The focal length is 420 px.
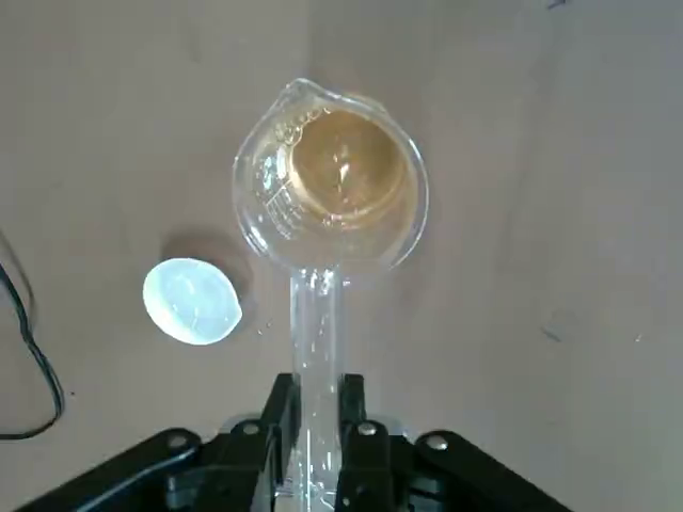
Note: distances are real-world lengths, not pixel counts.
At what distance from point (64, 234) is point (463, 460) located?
0.308m

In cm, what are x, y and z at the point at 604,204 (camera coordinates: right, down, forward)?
(16.0, -3.5, 25.1)

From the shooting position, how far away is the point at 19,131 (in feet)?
0.864

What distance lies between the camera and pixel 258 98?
242 mm

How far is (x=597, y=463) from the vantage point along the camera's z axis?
0.343 metres

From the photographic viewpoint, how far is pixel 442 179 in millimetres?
253

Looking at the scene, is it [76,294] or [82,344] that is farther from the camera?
[82,344]

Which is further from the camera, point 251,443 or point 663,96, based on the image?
point 663,96

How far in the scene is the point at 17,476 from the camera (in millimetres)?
419

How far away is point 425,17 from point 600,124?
11.5 centimetres

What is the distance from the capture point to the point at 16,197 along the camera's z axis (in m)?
0.284

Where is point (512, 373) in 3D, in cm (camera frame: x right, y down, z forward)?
(12.8, 8.5, 31.2)

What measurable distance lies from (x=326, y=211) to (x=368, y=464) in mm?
177

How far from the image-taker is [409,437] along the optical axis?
0.350 m

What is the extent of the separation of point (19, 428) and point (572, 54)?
531 millimetres

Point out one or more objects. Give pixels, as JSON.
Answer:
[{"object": "clear test tube", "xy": [317, 338]}]

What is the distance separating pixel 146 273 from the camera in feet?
0.987

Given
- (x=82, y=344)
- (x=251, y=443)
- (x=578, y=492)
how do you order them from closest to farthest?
(x=251, y=443), (x=82, y=344), (x=578, y=492)
